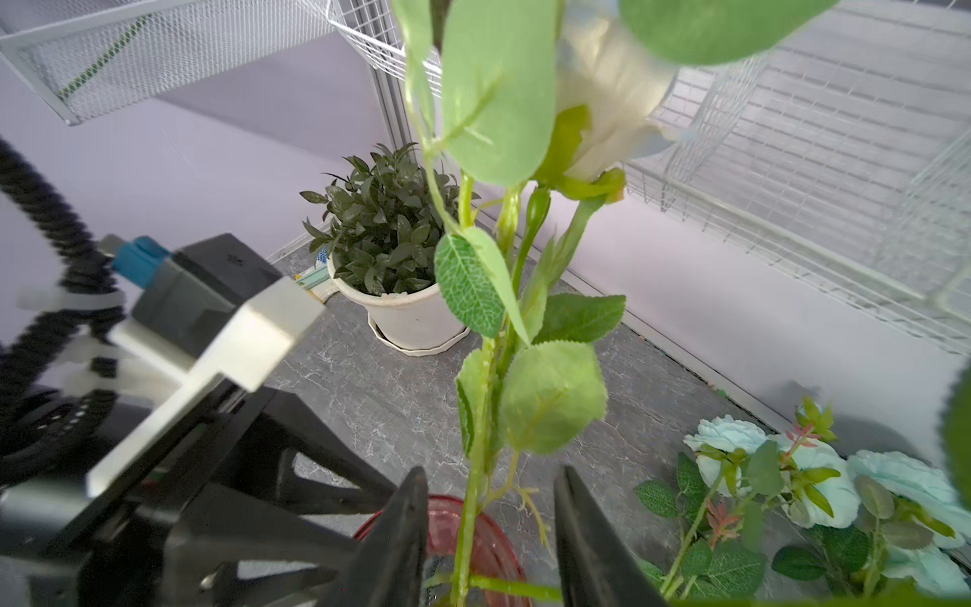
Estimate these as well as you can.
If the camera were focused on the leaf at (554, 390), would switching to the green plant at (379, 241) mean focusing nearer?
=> No.
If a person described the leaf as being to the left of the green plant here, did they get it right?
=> No.
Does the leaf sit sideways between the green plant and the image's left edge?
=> No.
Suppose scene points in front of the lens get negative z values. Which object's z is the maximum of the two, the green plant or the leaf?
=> The leaf.
